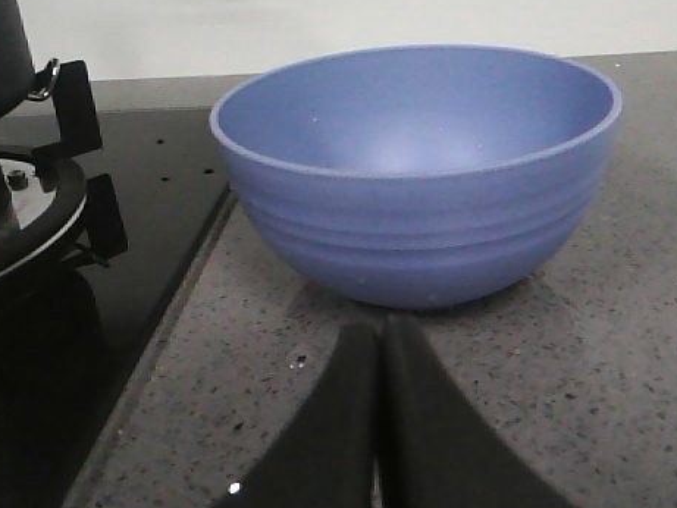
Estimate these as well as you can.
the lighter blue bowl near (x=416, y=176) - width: 0.122m
